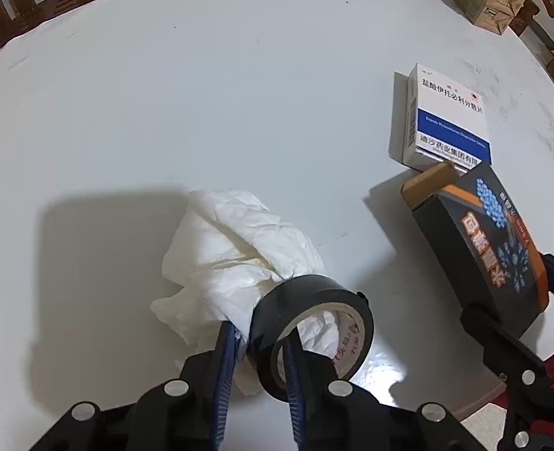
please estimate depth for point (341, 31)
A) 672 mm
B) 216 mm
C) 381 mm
B)
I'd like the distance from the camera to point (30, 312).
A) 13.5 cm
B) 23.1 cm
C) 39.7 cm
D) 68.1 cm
A)
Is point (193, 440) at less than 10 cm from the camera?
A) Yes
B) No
A)
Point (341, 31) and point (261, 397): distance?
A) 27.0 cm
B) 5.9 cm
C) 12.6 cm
A)
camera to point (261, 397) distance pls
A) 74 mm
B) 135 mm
B)
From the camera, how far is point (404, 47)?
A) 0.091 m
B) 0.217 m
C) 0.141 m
B)
